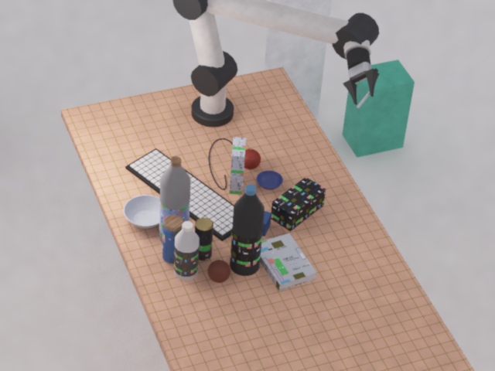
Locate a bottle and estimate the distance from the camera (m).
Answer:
[186, 253], 3.839 m

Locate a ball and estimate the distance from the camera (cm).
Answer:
[219,271], 387.0 cm

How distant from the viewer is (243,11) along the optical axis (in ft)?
13.663

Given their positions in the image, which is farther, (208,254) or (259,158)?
(259,158)

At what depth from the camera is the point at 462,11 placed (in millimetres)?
6442

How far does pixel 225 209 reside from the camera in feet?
13.506

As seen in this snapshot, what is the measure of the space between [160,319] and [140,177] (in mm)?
580

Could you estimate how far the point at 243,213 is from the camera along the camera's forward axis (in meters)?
3.783

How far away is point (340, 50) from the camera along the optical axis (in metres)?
4.195

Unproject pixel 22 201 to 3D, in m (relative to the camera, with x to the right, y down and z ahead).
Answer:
(-0.885, 0.062, 5.323)

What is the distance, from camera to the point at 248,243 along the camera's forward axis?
12.634ft

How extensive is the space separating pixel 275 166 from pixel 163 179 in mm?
549

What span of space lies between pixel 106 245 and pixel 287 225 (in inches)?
50.38

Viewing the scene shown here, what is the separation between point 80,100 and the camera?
5799 mm

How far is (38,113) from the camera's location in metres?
5.720

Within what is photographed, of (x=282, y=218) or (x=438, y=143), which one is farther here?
(x=438, y=143)

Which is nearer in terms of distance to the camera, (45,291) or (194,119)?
(194,119)

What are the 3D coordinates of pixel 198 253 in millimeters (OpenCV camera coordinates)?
(-141, 194, 3876)

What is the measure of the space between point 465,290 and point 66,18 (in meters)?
2.317
